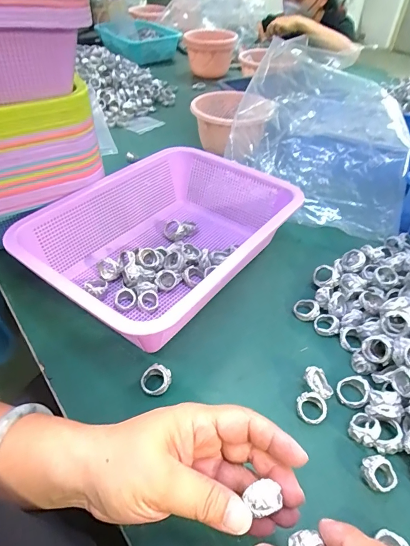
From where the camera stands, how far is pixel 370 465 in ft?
0.924

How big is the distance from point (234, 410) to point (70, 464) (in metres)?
0.102

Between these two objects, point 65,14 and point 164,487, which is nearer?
point 164,487

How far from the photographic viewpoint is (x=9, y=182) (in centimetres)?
40.0

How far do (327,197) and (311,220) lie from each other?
48 millimetres

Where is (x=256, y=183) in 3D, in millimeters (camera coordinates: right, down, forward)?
(71, -123, 495)

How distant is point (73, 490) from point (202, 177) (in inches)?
17.06

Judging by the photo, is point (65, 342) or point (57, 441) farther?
point (65, 342)

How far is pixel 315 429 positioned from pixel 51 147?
39.6cm

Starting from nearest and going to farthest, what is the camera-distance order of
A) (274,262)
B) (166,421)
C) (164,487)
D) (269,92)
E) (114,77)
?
(164,487) → (166,421) → (274,262) → (269,92) → (114,77)

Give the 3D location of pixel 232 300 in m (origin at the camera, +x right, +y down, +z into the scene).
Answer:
(0.032, 0.033, 0.422)

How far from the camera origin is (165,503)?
195 mm

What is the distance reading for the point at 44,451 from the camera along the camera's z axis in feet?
0.711

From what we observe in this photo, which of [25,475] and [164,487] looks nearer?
[164,487]

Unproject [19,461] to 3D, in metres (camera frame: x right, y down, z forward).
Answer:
(-0.113, 0.114, 0.218)

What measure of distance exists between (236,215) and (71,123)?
9.67 inches

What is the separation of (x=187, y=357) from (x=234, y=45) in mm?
969

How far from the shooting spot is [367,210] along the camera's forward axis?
0.516 m

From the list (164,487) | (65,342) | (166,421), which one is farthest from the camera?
(65,342)

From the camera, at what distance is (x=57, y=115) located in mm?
379

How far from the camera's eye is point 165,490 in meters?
0.195

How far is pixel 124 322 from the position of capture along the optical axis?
0.299m

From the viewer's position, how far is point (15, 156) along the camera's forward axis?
15.29 inches
